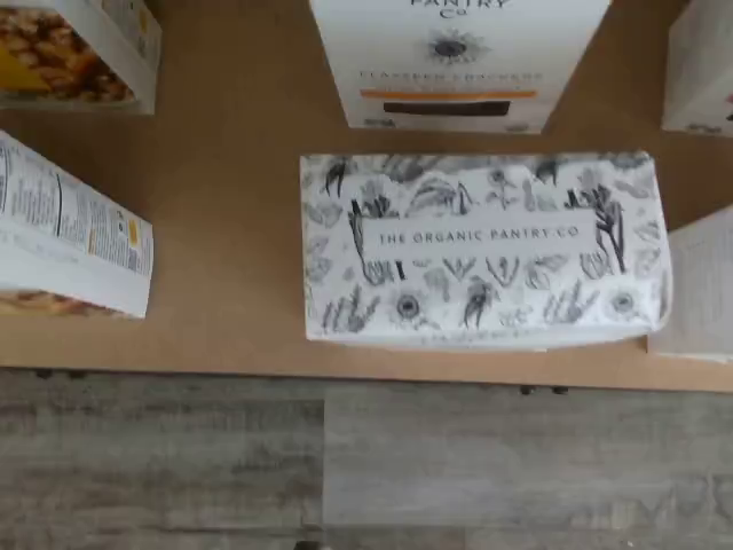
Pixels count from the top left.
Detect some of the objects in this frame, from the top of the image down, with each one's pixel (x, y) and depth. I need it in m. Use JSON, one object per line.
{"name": "white cereal box", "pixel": [55, 54], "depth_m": 0.350}
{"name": "white patterned box", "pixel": [458, 65], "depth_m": 0.332}
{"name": "white cereal box", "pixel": [67, 248], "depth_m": 0.313}
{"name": "white patterned box", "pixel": [527, 252], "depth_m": 0.228}

